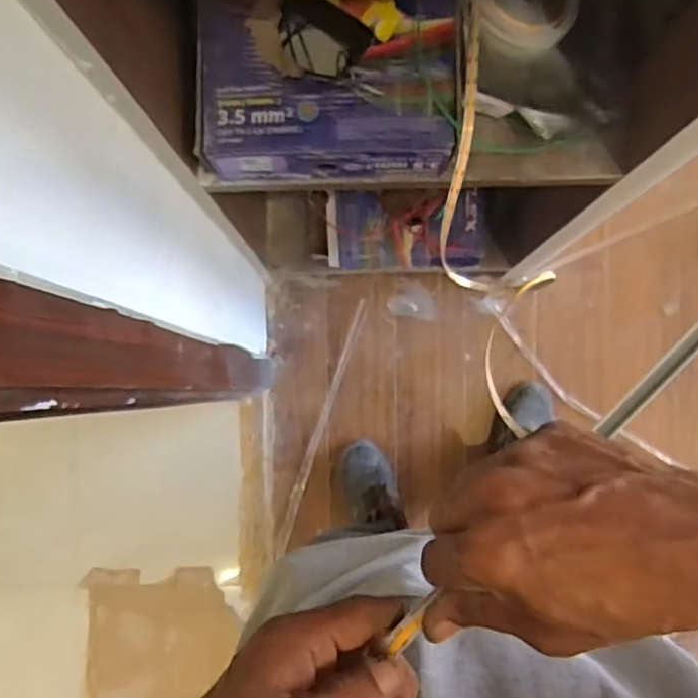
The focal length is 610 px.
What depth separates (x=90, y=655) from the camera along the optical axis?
1242 millimetres

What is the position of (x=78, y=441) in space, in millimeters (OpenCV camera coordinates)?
(-604, 212, 1331)

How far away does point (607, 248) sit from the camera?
1.305 metres

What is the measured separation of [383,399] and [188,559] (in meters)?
0.575

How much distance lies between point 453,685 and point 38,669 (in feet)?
4.457

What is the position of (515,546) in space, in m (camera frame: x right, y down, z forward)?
(0.064, 0.078, 0.232)

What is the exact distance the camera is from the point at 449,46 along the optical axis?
0.652 meters

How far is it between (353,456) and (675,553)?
40.45 inches

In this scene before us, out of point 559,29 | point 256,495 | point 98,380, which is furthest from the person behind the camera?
point 256,495

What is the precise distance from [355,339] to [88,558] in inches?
30.51

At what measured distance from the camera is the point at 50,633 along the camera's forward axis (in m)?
1.305

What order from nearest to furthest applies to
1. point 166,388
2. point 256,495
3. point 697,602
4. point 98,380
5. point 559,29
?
point 697,602 → point 98,380 → point 166,388 → point 559,29 → point 256,495

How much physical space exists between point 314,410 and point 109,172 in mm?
815

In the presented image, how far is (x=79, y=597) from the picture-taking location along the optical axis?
4.292 ft

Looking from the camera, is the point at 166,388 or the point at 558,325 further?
the point at 558,325

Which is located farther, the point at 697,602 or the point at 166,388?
the point at 166,388

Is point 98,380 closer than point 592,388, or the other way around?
point 98,380

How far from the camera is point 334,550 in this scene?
550 mm

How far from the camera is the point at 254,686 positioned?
0.253 m

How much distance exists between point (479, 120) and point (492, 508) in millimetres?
595

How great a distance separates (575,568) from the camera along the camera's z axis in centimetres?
22.6

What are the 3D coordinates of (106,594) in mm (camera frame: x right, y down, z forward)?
(-526, 535, 1257)

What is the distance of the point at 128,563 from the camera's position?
1326 millimetres
